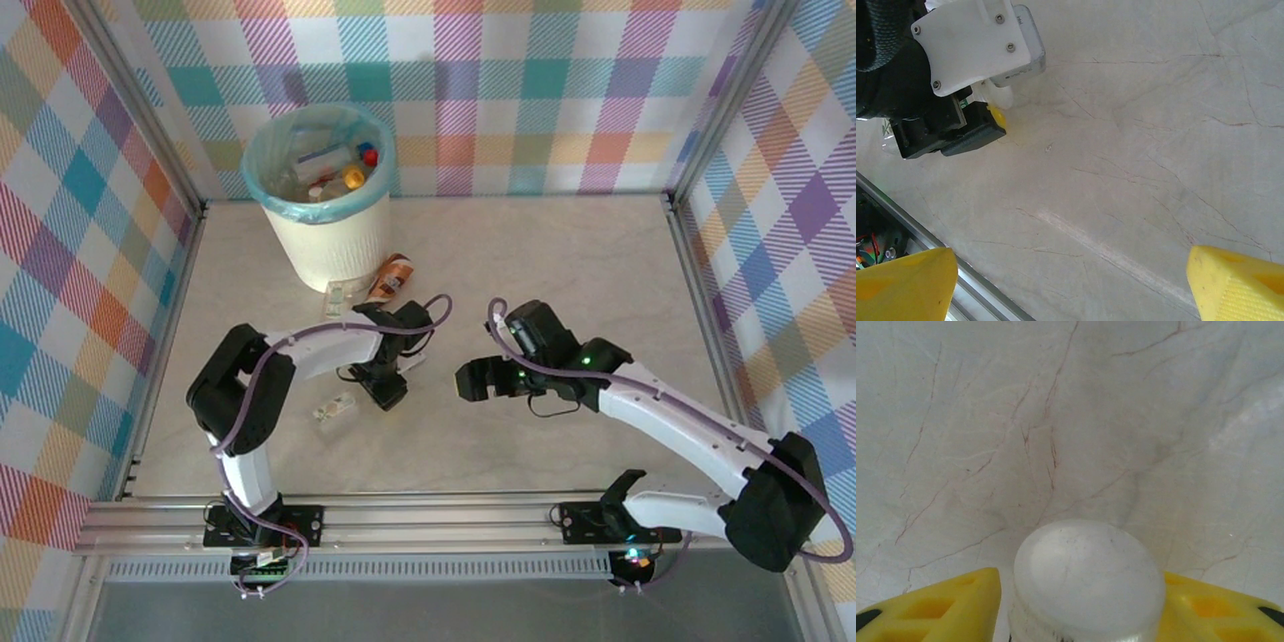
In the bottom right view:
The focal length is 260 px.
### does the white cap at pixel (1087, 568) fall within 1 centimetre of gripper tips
No

